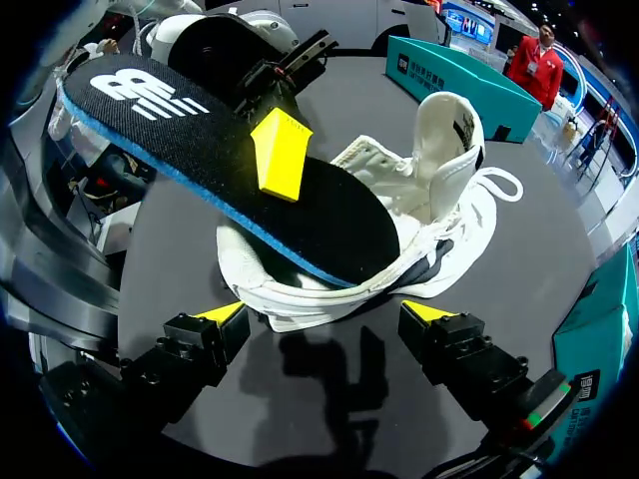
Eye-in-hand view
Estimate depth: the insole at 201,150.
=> The depth is 0.065 m.
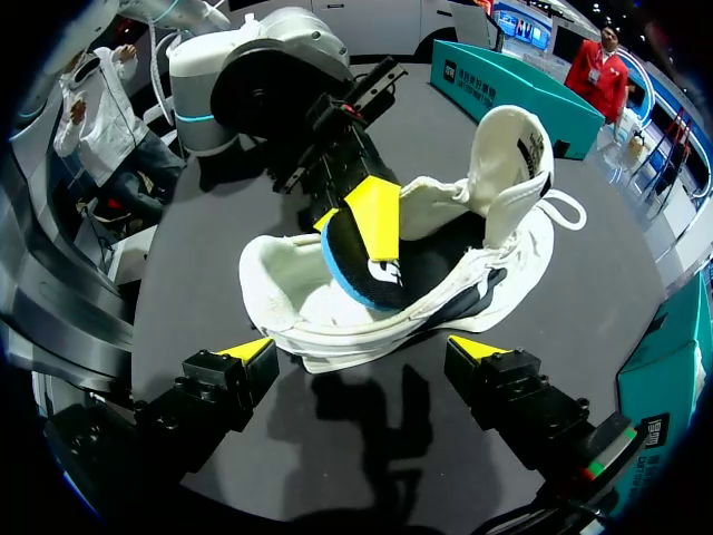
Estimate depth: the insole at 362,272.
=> The depth is 0.111 m.
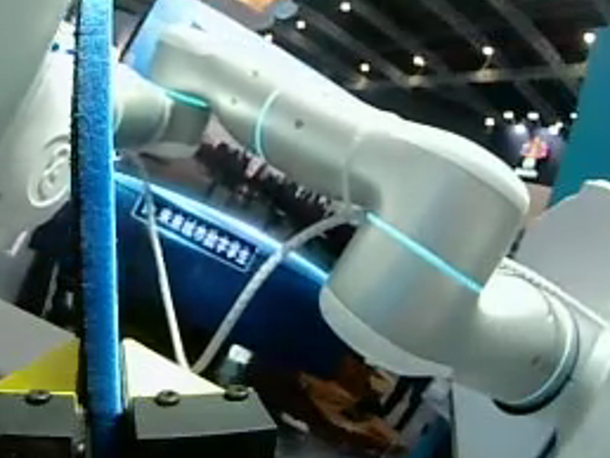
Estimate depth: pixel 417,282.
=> The depth is 0.373 m.
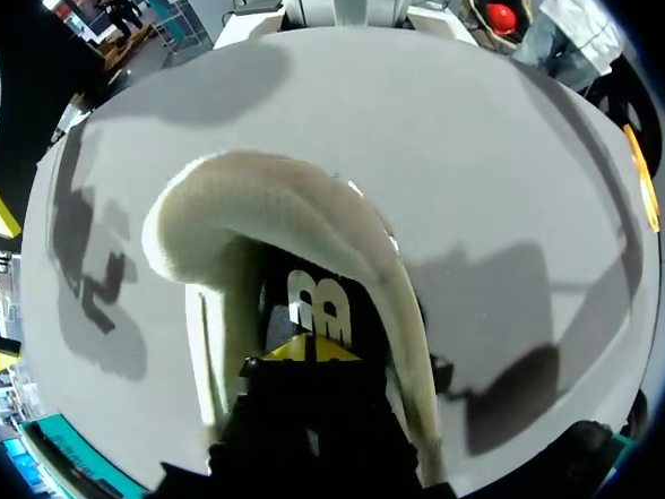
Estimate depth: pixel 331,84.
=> The depth is 0.172 m.
